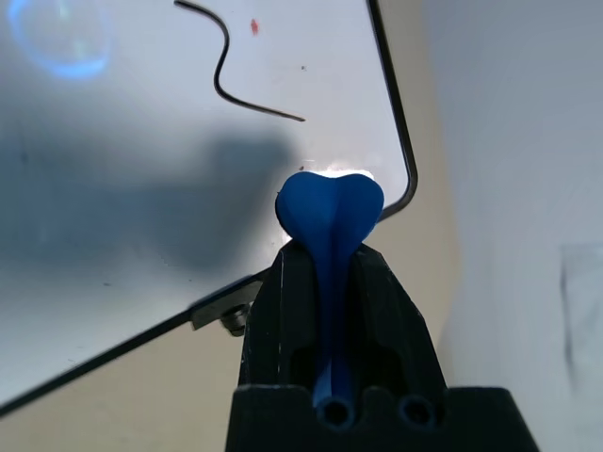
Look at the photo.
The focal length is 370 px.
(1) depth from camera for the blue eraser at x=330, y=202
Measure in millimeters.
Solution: about 116mm
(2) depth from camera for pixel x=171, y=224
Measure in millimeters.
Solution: about 146mm
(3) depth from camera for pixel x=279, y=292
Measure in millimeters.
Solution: about 92mm
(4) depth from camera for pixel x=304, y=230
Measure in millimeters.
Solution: about 112mm
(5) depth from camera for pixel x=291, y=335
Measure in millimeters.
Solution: about 80mm
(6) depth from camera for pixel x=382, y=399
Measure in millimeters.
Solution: about 63mm
